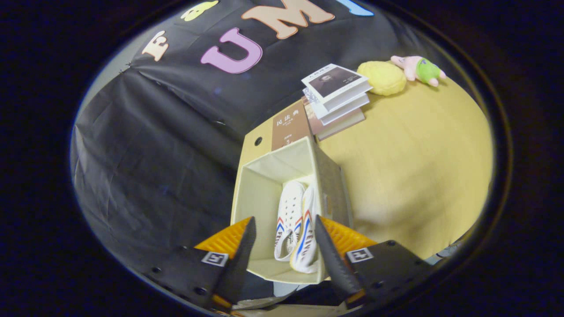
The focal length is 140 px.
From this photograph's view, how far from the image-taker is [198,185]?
28.34 inches

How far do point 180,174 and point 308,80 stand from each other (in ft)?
2.691

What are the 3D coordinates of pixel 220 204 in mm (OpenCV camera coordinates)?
(-392, 280, 794)

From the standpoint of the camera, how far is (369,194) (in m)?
0.285

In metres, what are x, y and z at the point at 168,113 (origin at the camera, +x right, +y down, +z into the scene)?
(-0.720, -0.359, 0.616)

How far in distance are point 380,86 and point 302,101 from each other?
323 mm

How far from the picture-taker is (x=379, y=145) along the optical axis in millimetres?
312

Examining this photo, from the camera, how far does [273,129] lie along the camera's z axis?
58.7 centimetres

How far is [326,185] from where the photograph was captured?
211 millimetres

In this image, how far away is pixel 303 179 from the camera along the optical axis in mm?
402

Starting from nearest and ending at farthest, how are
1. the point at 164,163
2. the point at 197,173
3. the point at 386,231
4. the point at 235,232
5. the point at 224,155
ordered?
the point at 235,232 < the point at 386,231 < the point at 164,163 < the point at 197,173 < the point at 224,155

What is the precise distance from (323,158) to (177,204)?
76.6 centimetres

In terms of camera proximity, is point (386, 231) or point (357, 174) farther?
point (357, 174)

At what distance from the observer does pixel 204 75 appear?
0.583 m

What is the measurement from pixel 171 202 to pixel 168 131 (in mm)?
468

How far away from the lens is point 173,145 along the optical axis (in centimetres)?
64.5

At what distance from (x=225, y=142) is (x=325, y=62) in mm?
829

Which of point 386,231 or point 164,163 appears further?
point 164,163

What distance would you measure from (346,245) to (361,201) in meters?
0.253

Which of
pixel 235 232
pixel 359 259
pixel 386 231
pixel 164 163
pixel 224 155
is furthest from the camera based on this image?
pixel 224 155

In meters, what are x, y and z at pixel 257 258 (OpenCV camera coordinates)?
(-0.066, 0.260, 0.272)

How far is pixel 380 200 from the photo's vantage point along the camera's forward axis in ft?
0.855

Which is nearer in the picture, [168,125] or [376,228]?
[376,228]
